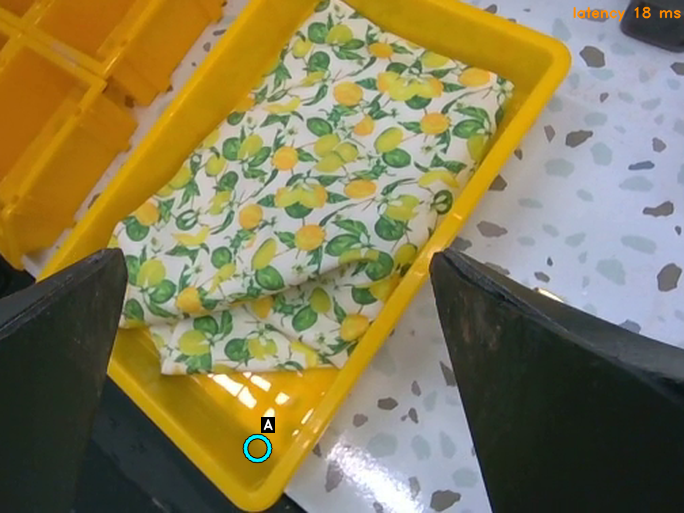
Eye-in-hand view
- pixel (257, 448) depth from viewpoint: 15.1 inches.
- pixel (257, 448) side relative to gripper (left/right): Left.
